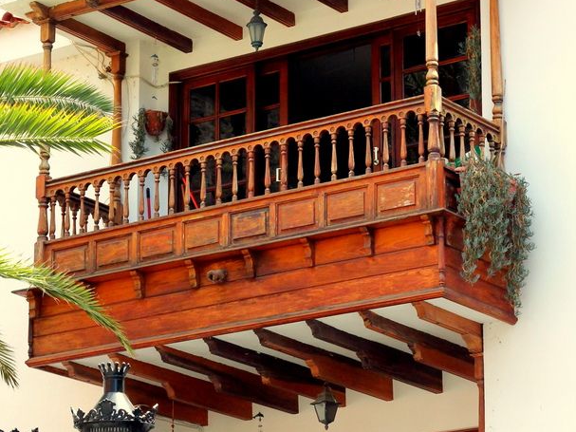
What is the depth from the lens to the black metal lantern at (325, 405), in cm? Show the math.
Opposite edges: (324, 386), (327, 430)
True size parallel to the image plane ≈ 38.1 cm
Size in pixels = √((327 − 324)² + (430 − 386)²) = 44 px
Focal length ≈ 1640 px
Depth = focal length × true size ÷ size in pixels = 1640 × 38.1 ÷ 44 = 1420.1 cm
